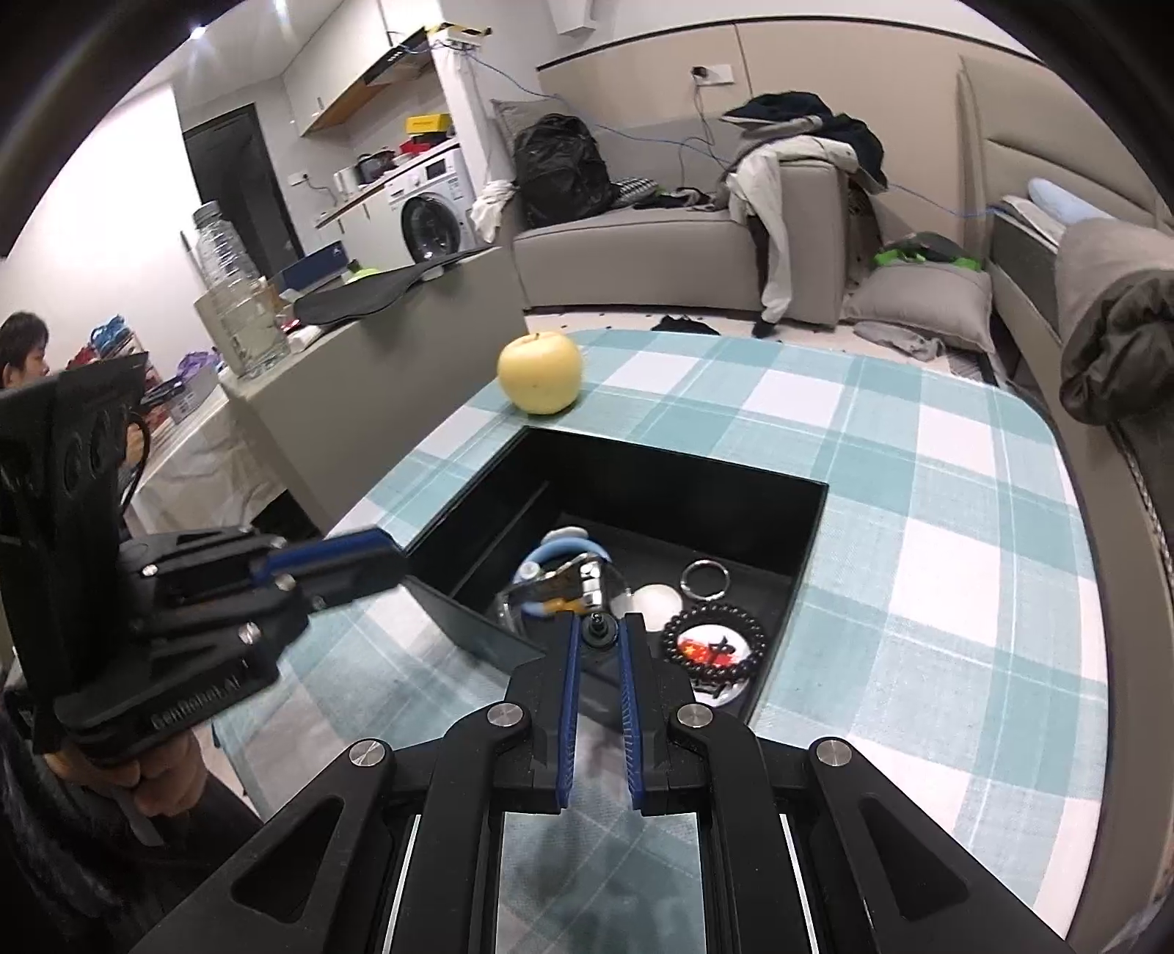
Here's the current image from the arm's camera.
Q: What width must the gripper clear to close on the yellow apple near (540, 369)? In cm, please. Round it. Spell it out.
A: Seven centimetres.
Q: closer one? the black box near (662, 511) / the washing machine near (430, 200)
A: The black box.
